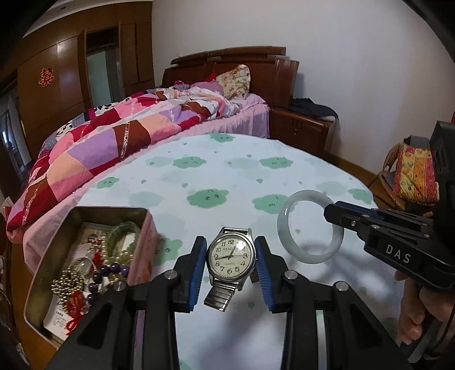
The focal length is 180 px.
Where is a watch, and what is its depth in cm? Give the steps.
Position in the image: (231, 253)
Edge pixels: (207, 268), (253, 271)
Apparent size = √((253 − 207)² + (271 − 268)²) = 46 px
Real size ≈ 2.9 cm
Depth = focal length × real size / apparent size = 180 × 2.9 / 46 = 11.3 cm
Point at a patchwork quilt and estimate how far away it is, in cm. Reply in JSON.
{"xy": [106, 134], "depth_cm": 65.8}
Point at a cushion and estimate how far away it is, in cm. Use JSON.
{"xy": [234, 81], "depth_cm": 136.2}
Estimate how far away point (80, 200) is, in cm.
26.9
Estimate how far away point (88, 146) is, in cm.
58.8
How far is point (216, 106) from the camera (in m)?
1.078
